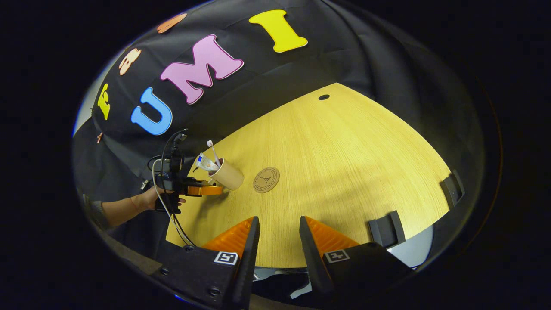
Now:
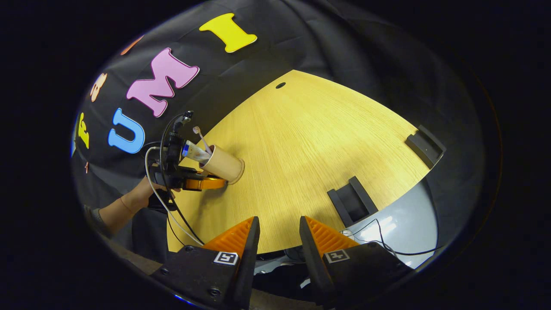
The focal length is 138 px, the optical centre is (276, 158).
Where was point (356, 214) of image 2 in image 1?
[386, 242]
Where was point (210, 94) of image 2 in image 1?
[249, 91]
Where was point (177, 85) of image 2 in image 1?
[217, 75]
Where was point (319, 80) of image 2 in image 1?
[366, 100]
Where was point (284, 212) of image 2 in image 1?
hidden
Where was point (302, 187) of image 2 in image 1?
[342, 213]
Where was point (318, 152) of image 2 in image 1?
[364, 179]
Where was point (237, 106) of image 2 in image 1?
[274, 109]
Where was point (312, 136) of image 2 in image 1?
[359, 160]
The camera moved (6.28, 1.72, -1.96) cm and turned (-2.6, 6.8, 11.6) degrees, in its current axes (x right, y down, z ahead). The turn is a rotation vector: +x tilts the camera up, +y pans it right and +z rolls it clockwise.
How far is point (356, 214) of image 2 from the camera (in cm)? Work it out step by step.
In image 1: (386, 242)
Lens distortion: too large to triangulate
Depth ~ 14.9 cm
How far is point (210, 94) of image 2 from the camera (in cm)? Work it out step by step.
In image 1: (249, 91)
Lens distortion: too large to triangulate
Depth ~ 57.4 cm
